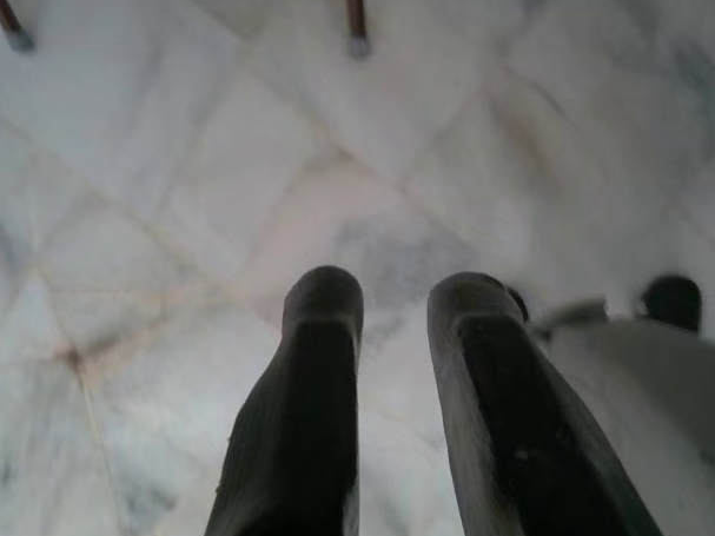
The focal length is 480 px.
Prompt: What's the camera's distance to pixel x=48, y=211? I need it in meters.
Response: The depth is 0.654 meters.

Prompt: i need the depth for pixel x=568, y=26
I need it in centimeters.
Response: It's 58.4 centimeters away.

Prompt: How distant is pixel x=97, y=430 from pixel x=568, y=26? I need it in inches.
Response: Approximately 31.7 inches.

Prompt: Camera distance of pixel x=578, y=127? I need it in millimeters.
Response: 584 millimeters, roughly.

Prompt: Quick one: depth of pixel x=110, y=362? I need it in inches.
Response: Close to 25.9 inches.

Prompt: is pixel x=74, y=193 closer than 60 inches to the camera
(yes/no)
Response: Yes

